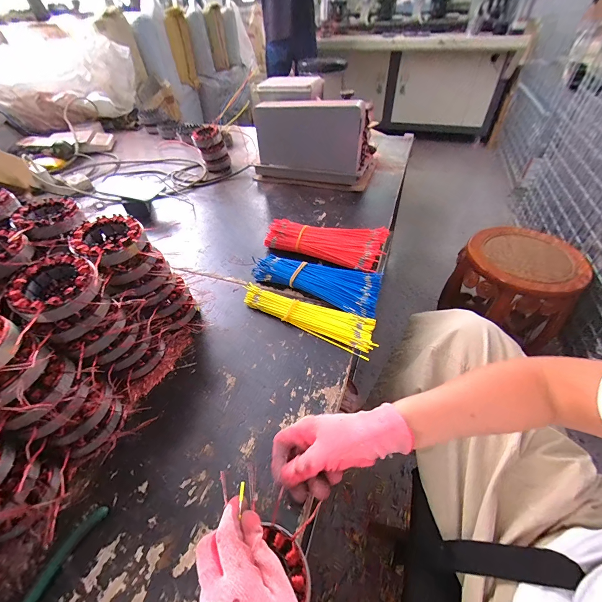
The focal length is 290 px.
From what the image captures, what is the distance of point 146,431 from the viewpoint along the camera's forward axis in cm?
39.5

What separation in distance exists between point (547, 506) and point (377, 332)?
2.517 feet

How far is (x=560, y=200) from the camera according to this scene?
1053mm

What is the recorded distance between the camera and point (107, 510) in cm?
33.5

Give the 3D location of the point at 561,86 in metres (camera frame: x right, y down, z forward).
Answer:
(1.127, -0.926, 1.270)

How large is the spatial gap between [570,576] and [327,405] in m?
0.281

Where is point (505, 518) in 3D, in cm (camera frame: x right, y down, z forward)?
(25.9, 27.6, 37.2)

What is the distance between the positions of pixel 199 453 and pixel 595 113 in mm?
1459

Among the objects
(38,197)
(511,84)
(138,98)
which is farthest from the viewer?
(511,84)

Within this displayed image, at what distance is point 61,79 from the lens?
1.203 metres

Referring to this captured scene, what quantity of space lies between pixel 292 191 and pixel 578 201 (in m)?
0.925

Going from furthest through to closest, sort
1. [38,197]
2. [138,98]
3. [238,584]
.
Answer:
1. [138,98]
2. [38,197]
3. [238,584]

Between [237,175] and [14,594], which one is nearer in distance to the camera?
[14,594]

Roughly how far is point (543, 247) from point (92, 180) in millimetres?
1407

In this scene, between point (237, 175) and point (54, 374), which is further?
point (237, 175)

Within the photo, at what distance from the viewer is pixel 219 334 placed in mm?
504

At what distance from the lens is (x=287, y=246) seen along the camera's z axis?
0.623 m

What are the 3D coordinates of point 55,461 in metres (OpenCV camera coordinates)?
(-0.302, 0.197, 0.362)

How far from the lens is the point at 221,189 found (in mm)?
884

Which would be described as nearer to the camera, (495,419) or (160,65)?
(495,419)

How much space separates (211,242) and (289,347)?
1.156 ft

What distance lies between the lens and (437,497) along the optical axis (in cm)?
44.8

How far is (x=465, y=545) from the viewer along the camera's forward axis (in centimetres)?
36.1
